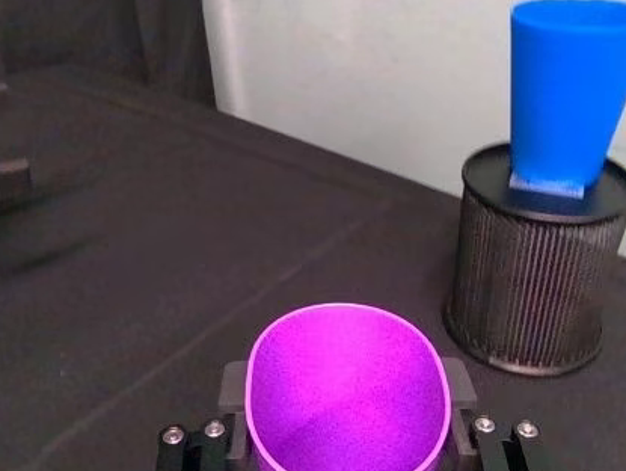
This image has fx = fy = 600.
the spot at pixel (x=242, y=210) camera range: 472 millimeters
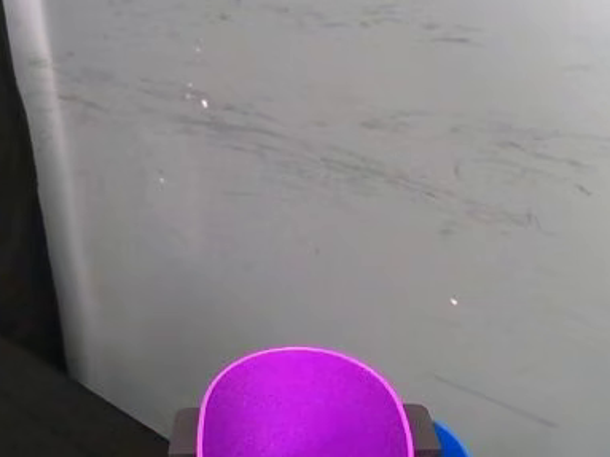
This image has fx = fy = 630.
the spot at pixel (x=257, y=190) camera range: 710 millimeters
